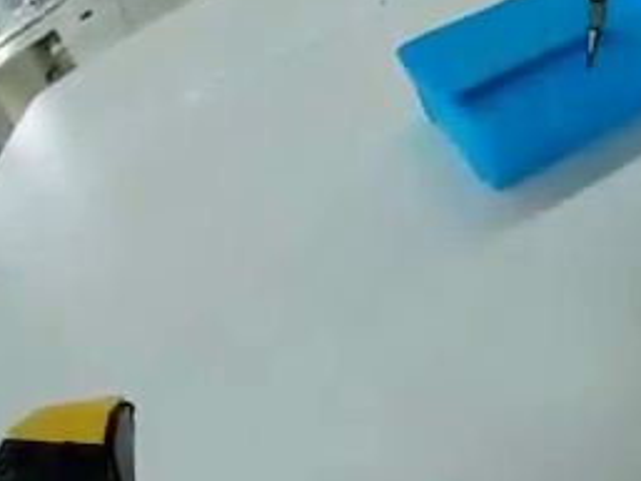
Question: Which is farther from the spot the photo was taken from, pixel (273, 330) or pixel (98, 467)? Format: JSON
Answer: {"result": "pixel (273, 330)"}

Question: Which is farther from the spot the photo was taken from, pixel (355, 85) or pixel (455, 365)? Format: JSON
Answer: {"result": "pixel (355, 85)"}

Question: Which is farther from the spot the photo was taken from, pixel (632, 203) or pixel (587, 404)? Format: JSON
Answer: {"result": "pixel (632, 203)"}

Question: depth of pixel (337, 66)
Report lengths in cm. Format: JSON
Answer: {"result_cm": 48.2}

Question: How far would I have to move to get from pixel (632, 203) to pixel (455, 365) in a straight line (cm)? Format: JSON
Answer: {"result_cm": 12.4}

